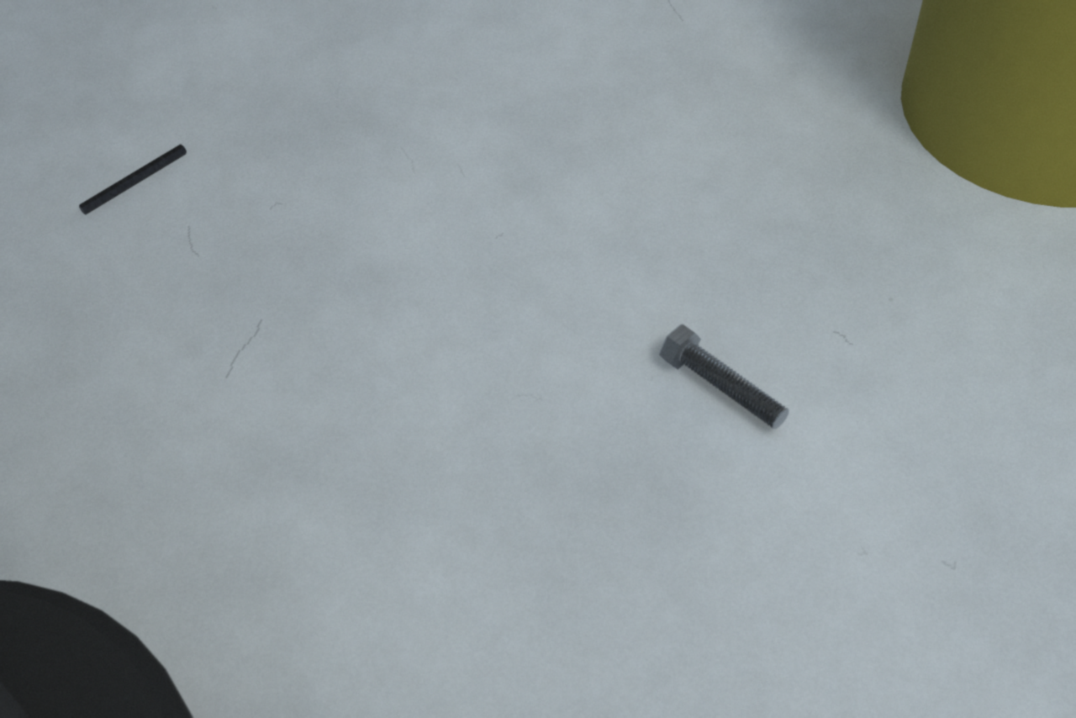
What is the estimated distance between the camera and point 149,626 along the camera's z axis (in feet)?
0.895

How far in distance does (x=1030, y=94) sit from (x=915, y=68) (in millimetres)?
41

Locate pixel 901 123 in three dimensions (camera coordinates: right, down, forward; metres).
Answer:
(0.103, -0.067, 0.366)

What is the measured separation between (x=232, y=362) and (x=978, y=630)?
0.598 ft

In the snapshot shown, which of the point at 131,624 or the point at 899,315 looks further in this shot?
the point at 899,315

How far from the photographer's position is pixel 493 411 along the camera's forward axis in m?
0.306

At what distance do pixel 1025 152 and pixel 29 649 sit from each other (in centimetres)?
26.2

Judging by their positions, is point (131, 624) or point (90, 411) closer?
point (131, 624)

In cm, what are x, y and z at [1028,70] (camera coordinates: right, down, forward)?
(12.0, -7.1, 31.7)

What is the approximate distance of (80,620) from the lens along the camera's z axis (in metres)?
0.235

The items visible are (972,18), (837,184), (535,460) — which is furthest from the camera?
(837,184)

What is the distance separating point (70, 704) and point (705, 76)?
0.817ft

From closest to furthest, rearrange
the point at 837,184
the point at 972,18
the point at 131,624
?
1. the point at 131,624
2. the point at 972,18
3. the point at 837,184

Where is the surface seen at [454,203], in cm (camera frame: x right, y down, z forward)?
(-2.3, -4.2, 35.0)

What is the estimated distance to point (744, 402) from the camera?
0.982 feet

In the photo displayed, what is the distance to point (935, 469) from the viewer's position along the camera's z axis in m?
0.293

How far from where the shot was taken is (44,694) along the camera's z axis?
0.226m

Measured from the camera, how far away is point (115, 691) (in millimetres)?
226

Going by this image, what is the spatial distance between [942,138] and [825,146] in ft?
0.103

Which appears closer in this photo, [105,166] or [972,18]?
[972,18]

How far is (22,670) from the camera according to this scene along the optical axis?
22.9 cm

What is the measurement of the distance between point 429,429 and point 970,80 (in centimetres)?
16.5

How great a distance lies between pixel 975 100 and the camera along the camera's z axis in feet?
1.094
